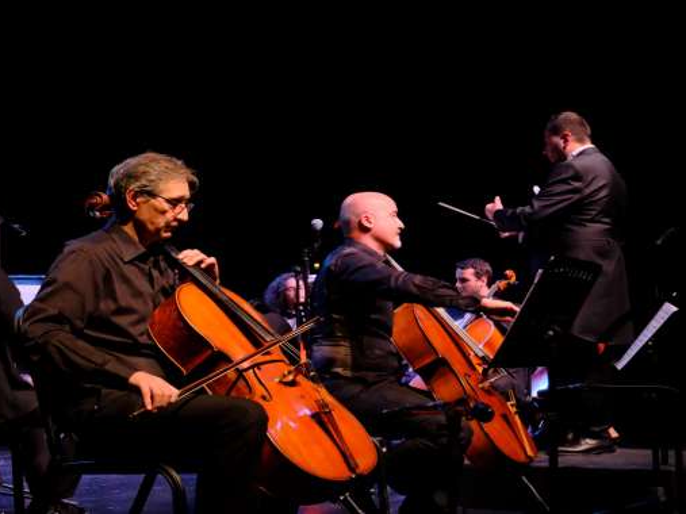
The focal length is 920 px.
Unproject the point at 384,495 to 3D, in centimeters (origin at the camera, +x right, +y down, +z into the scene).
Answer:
(14, 82, 318)

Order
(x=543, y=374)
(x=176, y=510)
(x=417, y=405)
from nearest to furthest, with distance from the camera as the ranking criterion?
(x=176, y=510) → (x=417, y=405) → (x=543, y=374)

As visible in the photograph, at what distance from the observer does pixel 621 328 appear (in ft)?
15.6

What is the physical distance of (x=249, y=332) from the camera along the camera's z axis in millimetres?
2779

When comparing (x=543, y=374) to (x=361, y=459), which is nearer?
(x=361, y=459)

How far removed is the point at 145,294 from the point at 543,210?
8.36ft

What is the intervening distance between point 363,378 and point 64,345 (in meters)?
1.51

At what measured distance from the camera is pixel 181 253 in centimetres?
291

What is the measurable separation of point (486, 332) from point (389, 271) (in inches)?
67.0

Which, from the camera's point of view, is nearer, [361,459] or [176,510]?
[176,510]

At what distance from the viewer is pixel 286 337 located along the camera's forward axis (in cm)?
275

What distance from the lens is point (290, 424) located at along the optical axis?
2678 millimetres

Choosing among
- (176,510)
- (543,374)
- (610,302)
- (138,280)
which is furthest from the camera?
(543,374)

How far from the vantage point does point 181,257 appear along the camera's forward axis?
288cm

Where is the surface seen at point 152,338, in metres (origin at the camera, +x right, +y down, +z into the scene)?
(-0.55, 0.23, 2.63)

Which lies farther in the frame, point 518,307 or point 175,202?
point 518,307

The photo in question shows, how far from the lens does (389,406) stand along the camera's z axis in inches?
141

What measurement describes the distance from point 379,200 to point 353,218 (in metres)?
0.14

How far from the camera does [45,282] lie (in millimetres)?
2592

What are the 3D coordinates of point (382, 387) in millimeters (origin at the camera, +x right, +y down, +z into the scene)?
(157, 522, 3674)

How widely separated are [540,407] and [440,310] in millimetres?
622

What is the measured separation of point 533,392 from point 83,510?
3310 millimetres

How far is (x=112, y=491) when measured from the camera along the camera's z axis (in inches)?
190
